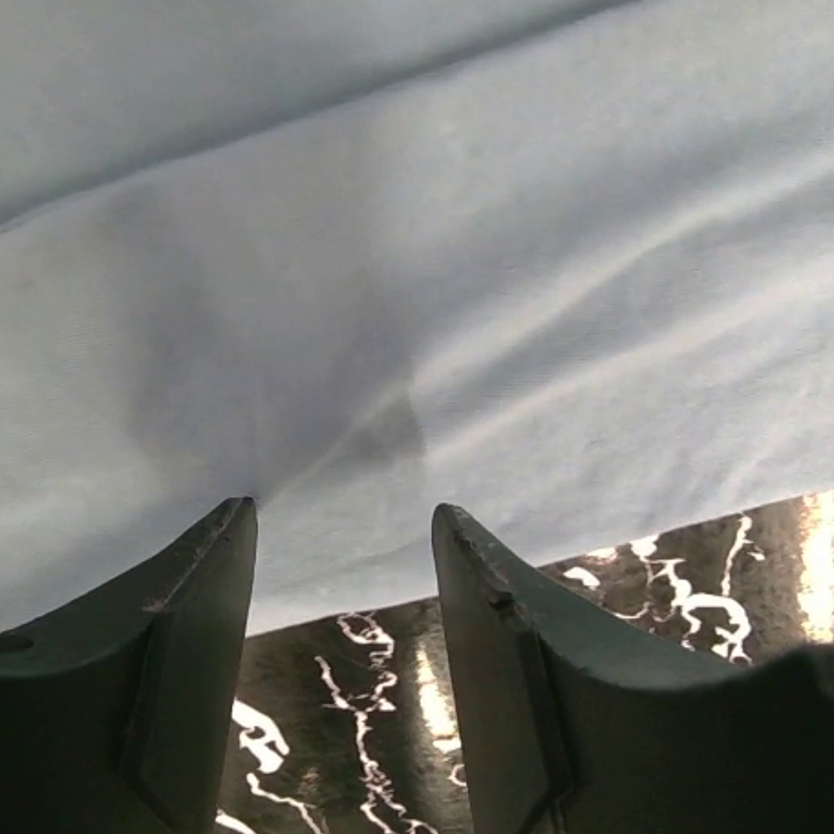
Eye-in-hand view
How far away along the pointing direction is the cloth at 588,282 from the gripper fingertips? (in inches) Format: JSON
=> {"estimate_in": 1.4}
Is the cloth at 588,282 on the gripper's line, within 1.2in? Format: JSON
=> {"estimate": false}
